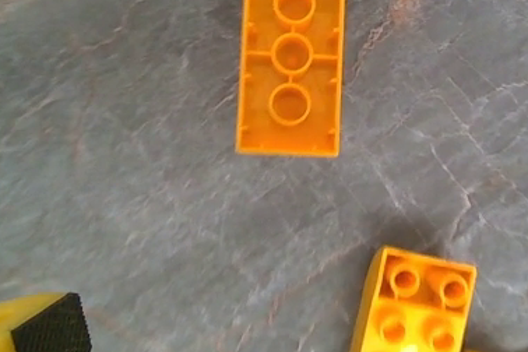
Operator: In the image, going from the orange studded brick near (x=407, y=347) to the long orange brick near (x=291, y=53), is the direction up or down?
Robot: Up.
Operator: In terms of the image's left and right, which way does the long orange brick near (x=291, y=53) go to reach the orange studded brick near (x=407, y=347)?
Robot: Right.
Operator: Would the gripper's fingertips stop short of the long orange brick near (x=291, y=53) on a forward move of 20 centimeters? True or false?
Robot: False.
